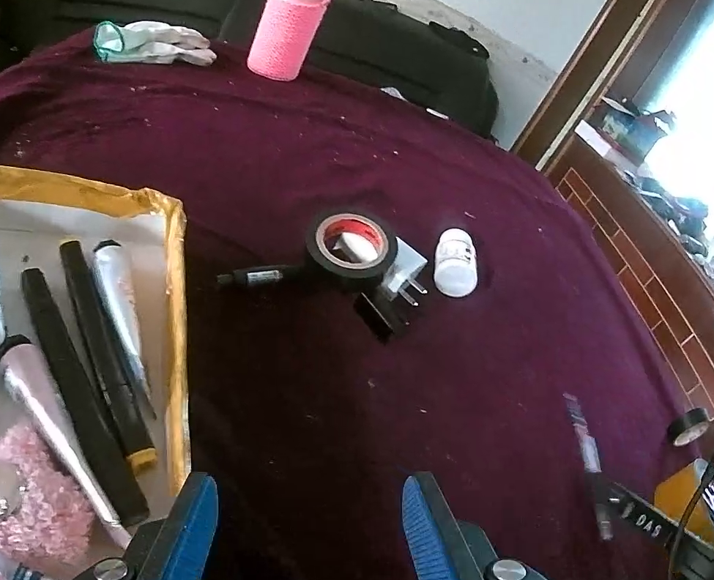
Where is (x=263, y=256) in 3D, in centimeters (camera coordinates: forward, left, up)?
(29.9, 6.2, 2.3)

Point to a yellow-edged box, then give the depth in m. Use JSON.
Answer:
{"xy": [178, 314], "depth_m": 0.183}

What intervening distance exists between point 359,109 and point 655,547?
64.0cm

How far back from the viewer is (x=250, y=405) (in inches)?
8.37

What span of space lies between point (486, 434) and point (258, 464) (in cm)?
15.6

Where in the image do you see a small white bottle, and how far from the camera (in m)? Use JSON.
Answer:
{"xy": [458, 253], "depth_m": 0.366}

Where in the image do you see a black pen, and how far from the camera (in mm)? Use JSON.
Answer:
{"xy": [261, 276], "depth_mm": 268}

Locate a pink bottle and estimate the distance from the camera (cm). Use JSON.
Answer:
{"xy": [291, 18], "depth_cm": 53.8}

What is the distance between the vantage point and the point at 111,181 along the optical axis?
0.292 metres

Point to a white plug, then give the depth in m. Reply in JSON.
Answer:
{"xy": [401, 287], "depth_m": 0.315}

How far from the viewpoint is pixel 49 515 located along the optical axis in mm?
104

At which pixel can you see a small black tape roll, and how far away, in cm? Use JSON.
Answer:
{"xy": [690, 424], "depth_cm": 38.6}

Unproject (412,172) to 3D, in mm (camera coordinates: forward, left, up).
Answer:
(534, -69, 144)

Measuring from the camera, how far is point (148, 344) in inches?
8.03

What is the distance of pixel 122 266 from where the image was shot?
0.668ft

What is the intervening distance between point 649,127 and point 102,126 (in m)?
1.476

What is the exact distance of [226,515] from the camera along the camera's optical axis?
16.5cm

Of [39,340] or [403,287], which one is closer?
[39,340]

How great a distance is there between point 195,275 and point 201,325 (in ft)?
0.132

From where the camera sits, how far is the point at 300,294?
0.944ft

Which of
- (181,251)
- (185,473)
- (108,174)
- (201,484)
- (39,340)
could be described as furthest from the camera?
(108,174)

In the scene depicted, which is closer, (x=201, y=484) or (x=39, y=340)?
(x=201, y=484)

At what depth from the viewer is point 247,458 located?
0.191 meters
